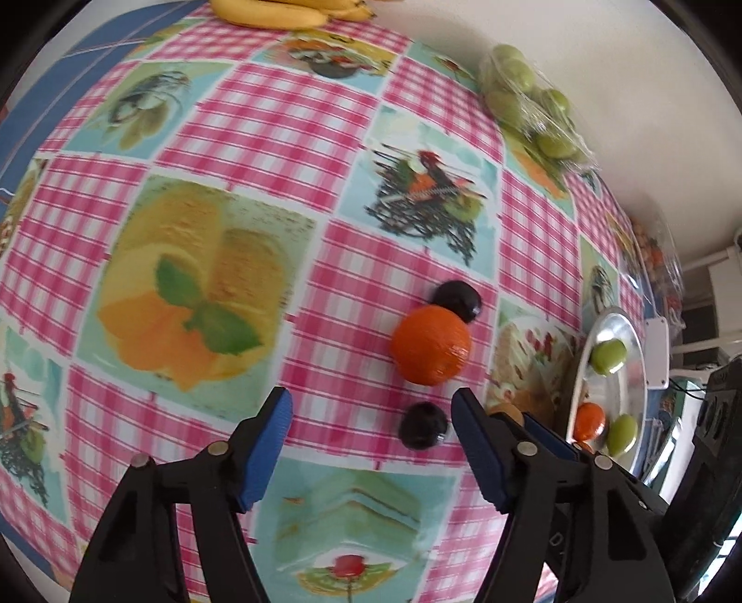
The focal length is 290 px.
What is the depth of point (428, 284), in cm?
16.8
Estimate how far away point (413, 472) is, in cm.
14.6
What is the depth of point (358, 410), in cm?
14.2
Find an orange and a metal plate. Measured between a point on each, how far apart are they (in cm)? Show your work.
Orange: pixel (431, 342), depth ≈ 12.6 cm
Metal plate: pixel (611, 321), depth ≈ 20.9 cm
Gap across the image ≈ 21.5 cm
Depth gap = 20.9 - 12.6 = 8.3 cm
Straight-line distance = sqrt(gap across the image^2 + depth gap^2) = sqrt(21.5^2 + 8.3^2) = 23.0 cm
